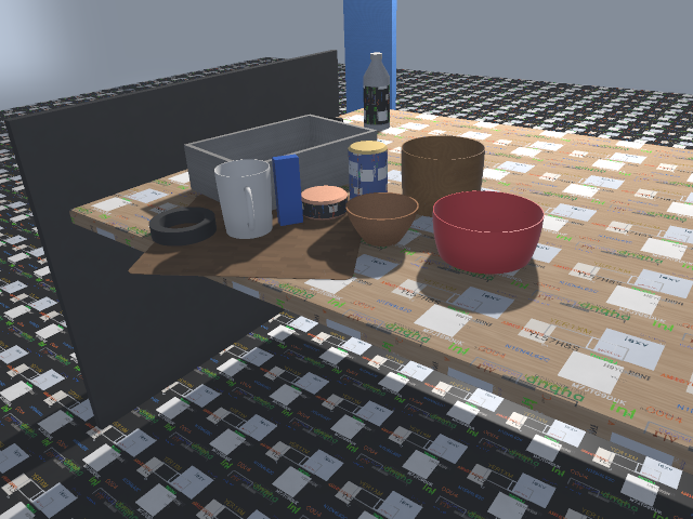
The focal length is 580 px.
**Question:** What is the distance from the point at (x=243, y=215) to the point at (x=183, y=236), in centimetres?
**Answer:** 10.0 centimetres

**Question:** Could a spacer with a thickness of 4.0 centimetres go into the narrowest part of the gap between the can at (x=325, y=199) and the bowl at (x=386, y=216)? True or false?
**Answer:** True

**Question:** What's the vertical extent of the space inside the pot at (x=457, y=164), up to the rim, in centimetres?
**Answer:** 9.7 centimetres

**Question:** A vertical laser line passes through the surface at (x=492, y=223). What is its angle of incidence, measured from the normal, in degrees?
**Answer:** 76°

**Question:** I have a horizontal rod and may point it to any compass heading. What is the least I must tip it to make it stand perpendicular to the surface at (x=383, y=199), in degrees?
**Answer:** 17°

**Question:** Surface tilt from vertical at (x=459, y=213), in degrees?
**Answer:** 8°

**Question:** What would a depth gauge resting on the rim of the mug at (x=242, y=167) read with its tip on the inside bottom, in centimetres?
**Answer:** 10.5 centimetres

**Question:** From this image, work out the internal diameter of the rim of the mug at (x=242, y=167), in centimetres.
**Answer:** 8.6 centimetres

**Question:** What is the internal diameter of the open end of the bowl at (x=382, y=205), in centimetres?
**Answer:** 10.9 centimetres

